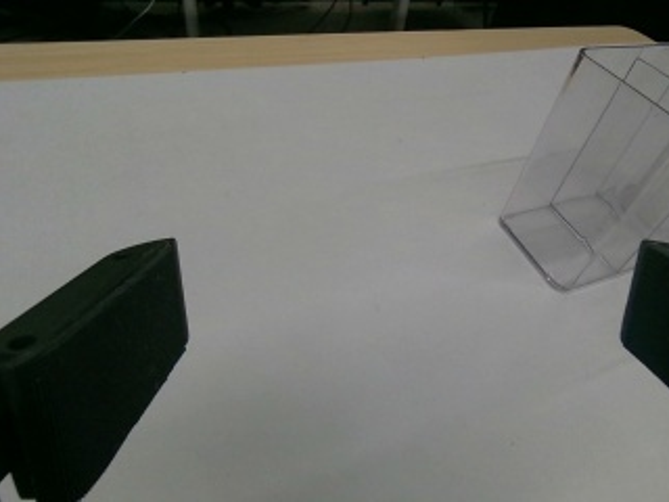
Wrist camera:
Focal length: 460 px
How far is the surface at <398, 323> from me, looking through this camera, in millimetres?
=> 207 mm.
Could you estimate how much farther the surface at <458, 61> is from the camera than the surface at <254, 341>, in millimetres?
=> 205 mm.
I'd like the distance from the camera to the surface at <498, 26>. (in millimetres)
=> 1313 mm.
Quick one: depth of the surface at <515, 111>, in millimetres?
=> 349 mm.
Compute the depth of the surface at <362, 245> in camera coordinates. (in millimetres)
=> 237 mm.
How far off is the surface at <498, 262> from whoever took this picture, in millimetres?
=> 238 mm.
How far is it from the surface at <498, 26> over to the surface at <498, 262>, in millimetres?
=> 1333 mm.
